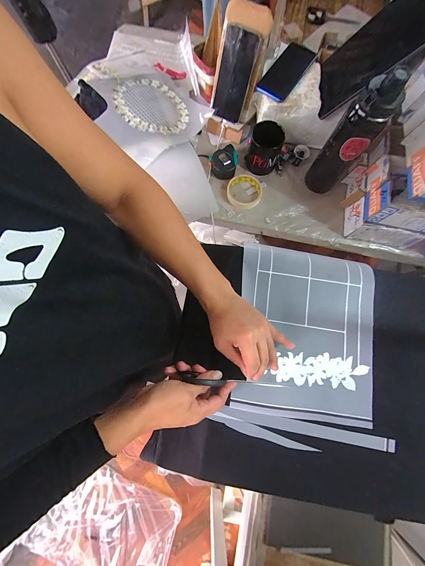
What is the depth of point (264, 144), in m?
0.57
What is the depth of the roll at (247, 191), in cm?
63.9
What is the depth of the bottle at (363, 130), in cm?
53.3
